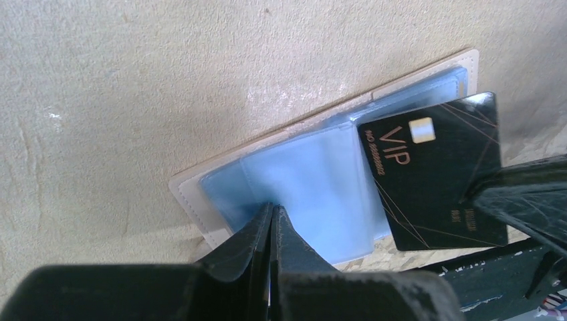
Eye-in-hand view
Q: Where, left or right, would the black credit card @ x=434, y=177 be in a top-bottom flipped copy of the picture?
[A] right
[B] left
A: A
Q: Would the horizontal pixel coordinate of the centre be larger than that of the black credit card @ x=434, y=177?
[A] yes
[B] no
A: B
